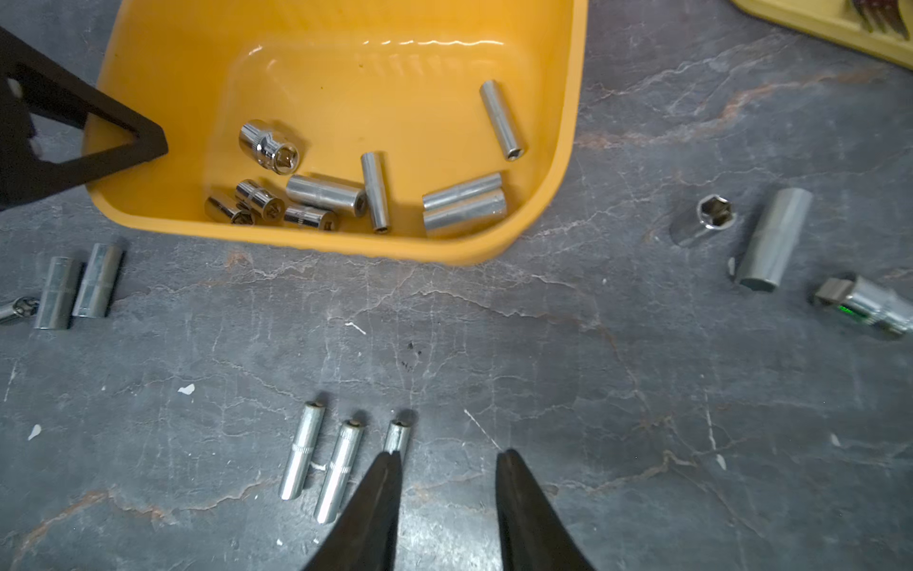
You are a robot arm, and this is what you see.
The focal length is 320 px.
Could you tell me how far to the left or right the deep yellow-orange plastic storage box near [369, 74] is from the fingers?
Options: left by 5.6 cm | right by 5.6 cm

left by 5.6 cm

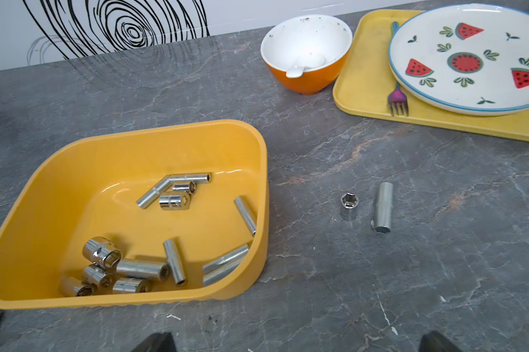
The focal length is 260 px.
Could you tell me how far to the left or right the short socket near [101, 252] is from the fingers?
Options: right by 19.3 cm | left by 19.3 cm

left by 19.3 cm

